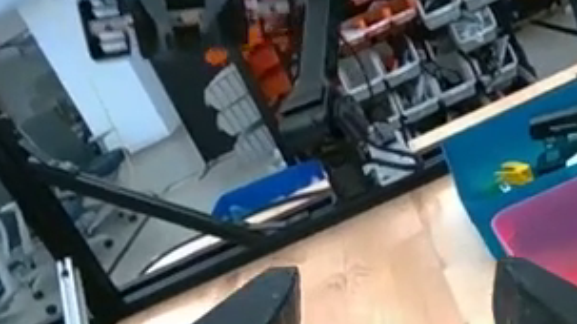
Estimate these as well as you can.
farther one between the spot at (478, 73) and the spot at (181, 16)	spot at (478, 73)
the spot at (320, 267) camera depth (inches)	26.8
camera-to-spot at (286, 229) distance (inches)	30.5
the spot at (444, 166) camera depth (inches)	29.1
